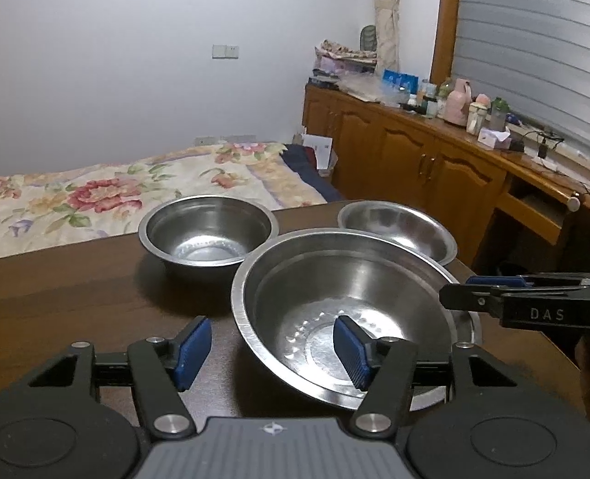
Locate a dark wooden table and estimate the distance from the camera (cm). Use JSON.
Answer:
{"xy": [44, 303], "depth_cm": 23.6}

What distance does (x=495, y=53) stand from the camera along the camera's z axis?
132.8 centimetres

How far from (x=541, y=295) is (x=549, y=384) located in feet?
0.507

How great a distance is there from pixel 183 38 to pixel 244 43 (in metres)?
0.370

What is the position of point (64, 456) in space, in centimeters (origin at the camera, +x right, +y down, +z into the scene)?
(-4.0, 3.9, 4.1)

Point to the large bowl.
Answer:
(346, 307)

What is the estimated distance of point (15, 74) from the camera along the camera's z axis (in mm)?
1212

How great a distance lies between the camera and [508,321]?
16.7cm

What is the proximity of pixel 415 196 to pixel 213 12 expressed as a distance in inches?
59.02

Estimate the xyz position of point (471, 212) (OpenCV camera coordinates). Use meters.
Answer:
(0.687, -0.106, 1.205)

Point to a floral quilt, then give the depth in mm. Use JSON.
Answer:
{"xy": [99, 197], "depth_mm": 940}

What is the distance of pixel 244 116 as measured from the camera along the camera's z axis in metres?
2.049

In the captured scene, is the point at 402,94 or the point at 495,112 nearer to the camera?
the point at 495,112

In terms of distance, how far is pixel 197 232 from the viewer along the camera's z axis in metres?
0.342

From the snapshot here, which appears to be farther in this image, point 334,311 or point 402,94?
point 402,94

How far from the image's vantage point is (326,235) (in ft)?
0.871

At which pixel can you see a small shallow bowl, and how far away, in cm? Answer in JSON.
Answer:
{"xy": [398, 225], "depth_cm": 39.6}

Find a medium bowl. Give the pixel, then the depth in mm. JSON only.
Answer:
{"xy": [208, 232], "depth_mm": 346}

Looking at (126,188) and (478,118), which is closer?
(126,188)

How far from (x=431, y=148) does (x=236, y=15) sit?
1.341m

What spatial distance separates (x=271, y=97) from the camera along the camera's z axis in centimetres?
205.8

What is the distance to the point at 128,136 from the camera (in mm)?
1759
